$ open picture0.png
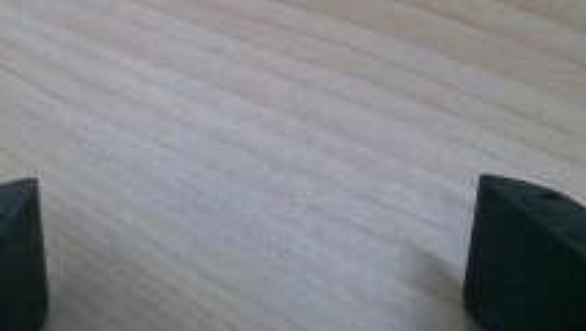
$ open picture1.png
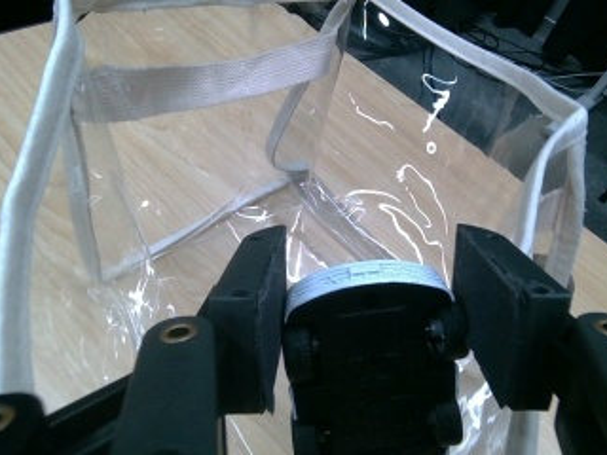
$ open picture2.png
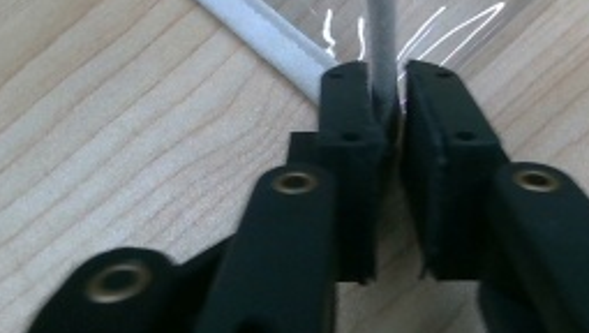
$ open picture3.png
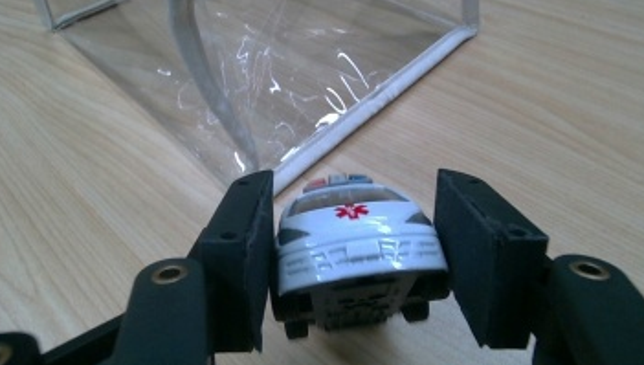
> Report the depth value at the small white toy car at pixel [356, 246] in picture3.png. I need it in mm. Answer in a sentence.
I'd say 85 millimeters.
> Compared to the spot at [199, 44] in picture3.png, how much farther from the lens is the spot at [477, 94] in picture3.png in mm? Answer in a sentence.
The gap is 101 millimeters.
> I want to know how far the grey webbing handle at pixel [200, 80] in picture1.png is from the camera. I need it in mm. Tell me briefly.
Maybe 242 millimeters.
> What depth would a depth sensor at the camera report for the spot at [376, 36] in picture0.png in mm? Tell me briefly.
138 millimeters.
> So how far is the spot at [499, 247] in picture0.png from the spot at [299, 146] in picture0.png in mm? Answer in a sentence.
The distance is about 47 millimeters.
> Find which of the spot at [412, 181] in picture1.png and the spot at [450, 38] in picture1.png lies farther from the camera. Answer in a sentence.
It would be the spot at [412, 181] in picture1.png.
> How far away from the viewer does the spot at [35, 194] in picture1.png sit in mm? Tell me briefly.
About 110 millimeters.
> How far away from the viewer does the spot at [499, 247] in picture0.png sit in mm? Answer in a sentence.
The spot at [499, 247] in picture0.png sits about 86 millimeters away.
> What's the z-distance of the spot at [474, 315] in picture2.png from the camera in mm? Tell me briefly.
97 millimeters or so.
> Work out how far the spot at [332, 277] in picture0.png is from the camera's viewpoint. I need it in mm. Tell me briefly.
Maybe 108 millimeters.
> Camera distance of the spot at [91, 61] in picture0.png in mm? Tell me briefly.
125 millimeters from the camera.
